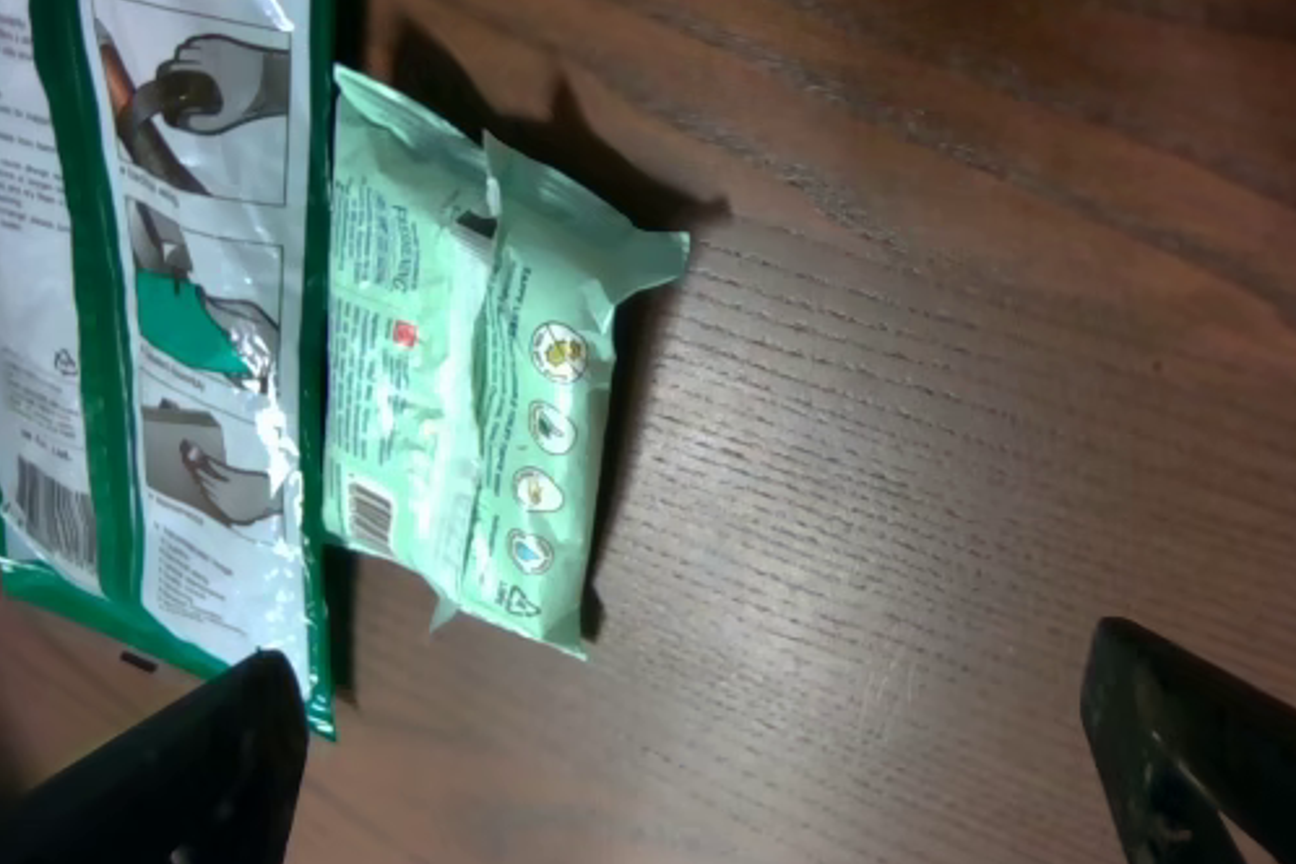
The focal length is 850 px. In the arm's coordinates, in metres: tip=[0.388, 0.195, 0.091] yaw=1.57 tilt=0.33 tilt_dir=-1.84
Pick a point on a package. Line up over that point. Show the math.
Package: pixel (134, 170)
Going straight down, the gripper lands at: (820, 411)
Gap right in the image ≈ -0.164 m
Gap up in the image ≈ 0.050 m
Image right, in the arm's axes = (cos(yaw), sin(yaw)) = (cos(1.57), sin(1.57)) = (0.001, 1.000)
Image up, in the arm's axes = (-sin(yaw), cos(yaw)) = (-1.000, 0.001)
Move = gap right × image right + gap up × image up = -0.164 × (0.001, 1.000) + 0.050 × (-1.000, 0.001) = (-0.050, -0.164) m
Target = tip + move = (0.388, 0.195) + (-0.050, -0.164) = (0.338, 0.031) m
Length of the move = √((-0.050)² + (-0.164)²) = 0.171 m
Lined up to begin with (within 0.02 m)? 0.171 ≥ 0.02, so no
